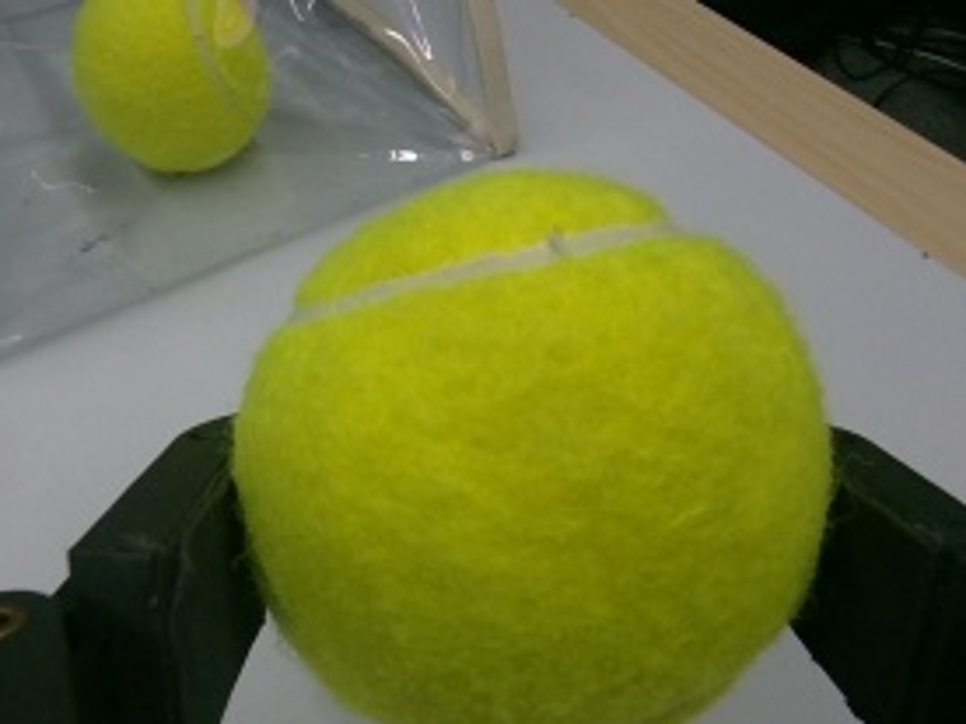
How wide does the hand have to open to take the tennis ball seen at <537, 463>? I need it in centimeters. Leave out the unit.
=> 6
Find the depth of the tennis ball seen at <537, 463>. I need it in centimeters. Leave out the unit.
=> 6
